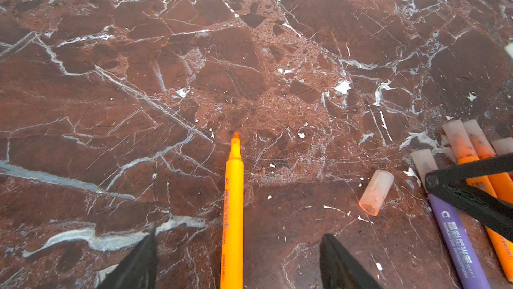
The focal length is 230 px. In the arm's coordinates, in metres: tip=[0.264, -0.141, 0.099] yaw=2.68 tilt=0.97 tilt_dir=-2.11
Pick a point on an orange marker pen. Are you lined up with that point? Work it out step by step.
Orange marker pen: at (507, 251)
Going straight down, the gripper lands at: (224, 251)
Gap right in the image ~ 0.231 m
Gap up in the image ~ -0.001 m
Image right, in the arm's axes = (cos(yaw), sin(yaw)) = (cos(2.68), sin(2.68)) = (-0.895, 0.445)
Image up, in the arm's axes = (-sin(yaw), cos(yaw)) = (-0.445, -0.895)
Move = gap right * image right + gap up * image up = 0.231 * (-0.895, 0.445) + (-0.001) * (-0.445, -0.895) = (-0.206, 0.104) m
Target = tip + move = (0.264, -0.141) + (-0.206, 0.104) = (0.058, -0.037) m
Distance to move = sqrt((-0.206)**2 + 0.104**2) = 0.231 m
Lined up (within 0.02 m)? 0.231 >= 0.02, so no
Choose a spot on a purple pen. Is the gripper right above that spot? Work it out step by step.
Purple pen: at (466, 265)
Going straight down, the gripper lands at: (224, 251)
Gap right in the image ~ 0.187 m
Gap up in the image ~ -0.010 m
Image right, in the arm's axes = (cos(yaw), sin(yaw)) = (cos(2.68), sin(2.68)) = (-0.895, 0.445)
Image up, in the arm's axes = (-sin(yaw), cos(yaw)) = (-0.445, -0.895)
Move = gap right * image right + gap up * image up = 0.187 * (-0.895, 0.445) + (-0.010) * (-0.445, -0.895) = (-0.163, 0.092) m
Target = tip + move = (0.264, -0.141) + (-0.163, 0.092) = (0.101, -0.049) m
Distance to move = sqrt((-0.163)**2 + 0.092**2) = 0.187 m
Lined up (within 0.02 m)? 0.187 >= 0.02, so no
